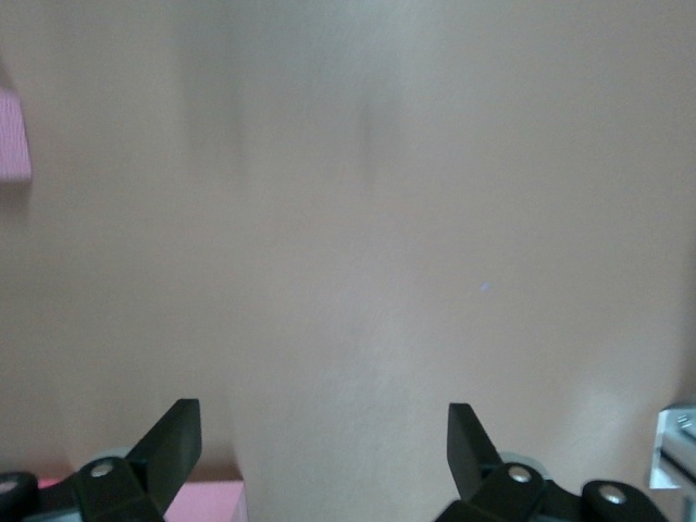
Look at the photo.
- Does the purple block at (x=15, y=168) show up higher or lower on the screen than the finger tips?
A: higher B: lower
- A
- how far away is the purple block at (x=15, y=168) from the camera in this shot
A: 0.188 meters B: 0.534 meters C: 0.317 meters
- C
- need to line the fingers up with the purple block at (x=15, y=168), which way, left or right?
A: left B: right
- A
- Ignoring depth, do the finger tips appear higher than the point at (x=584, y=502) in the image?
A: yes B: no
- A
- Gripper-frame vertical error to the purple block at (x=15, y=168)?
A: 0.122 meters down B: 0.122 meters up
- B
